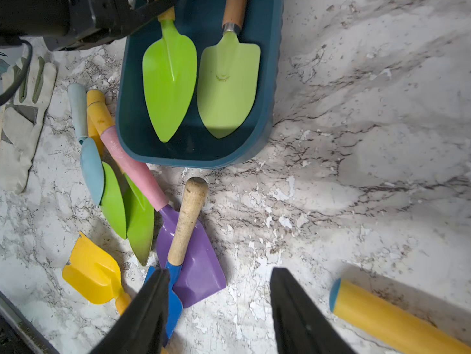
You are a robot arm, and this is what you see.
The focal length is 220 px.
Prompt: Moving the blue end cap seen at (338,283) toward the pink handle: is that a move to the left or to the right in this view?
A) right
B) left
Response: B)

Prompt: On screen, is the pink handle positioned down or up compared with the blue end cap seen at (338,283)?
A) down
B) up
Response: B)

